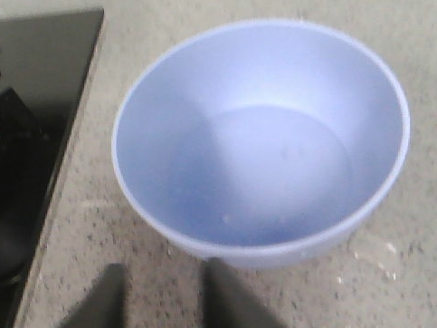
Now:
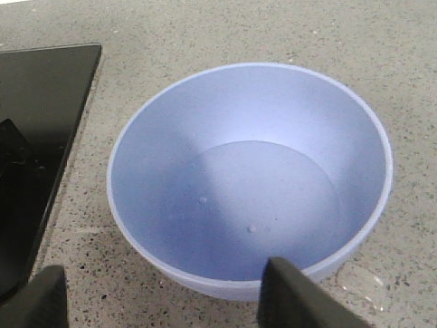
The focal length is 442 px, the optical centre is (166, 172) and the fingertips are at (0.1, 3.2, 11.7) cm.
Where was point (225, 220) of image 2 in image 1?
[233, 188]
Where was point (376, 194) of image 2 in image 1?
[390, 159]
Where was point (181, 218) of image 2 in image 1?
[188, 186]
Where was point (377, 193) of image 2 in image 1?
[392, 158]
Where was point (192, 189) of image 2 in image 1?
[199, 157]
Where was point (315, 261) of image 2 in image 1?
[326, 228]
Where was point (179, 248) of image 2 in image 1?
[186, 216]
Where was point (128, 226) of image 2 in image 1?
[134, 194]
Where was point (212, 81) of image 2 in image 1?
[218, 42]
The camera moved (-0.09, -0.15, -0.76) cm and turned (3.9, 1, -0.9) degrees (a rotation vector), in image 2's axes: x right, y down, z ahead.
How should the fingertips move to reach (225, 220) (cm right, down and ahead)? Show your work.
In image 1: (233, 188)
Lens distortion: small
Corrected for the turn = (233, 188) rotated by (-3.9, -1, 0.9) degrees = (225, 219)
Shift in y = 219 − 220 = -1 px, too small to triangulate
Depth ≈ 28.8 cm
Right of the camera = (x − centre x) × depth ÷ focal length = (225 − 166) × 28.8 ÷ 442 = 3.8 cm
Down from the camera = (y − centre y) × depth ÷ focal length = (220 − 172) × 28.8 ÷ 442 = 3.1 cm
From the fingertips = (right, down, depth) − fingertips = (3.8, 3.1, 28.8) − (0.1, 3.2, 11.7) = (3.7, -0.1, 17.1) cm
Between the fingers? no
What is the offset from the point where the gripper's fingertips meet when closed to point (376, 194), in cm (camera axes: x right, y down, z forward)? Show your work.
In image 1: (390, 159)
Lens distortion: small
Corrected for the turn = (390, 159) rotated by (-3.9, -1, 0.9) degrees = (380, 193)
Shift in x = 380 − 376 = 4 px, too small to triangulate
Depth ≈ 21.5 cm
Right of the camera = (x − centre x) × depth ÷ focal length = (376 − 166) × 21.5 ÷ 442 = 10.2 cm
Down from the camera = (y − centre y) × depth ÷ focal length = (194 − 172) × 21.5 ÷ 442 = 1.1 cm
From the fingertips = (right, down, depth) − fingertips = (10.2, 1.1, 21.5) − (0.1, 3.2, 11.7) = (10.1, -2.1, 9.8) cm
Between the fingers? no
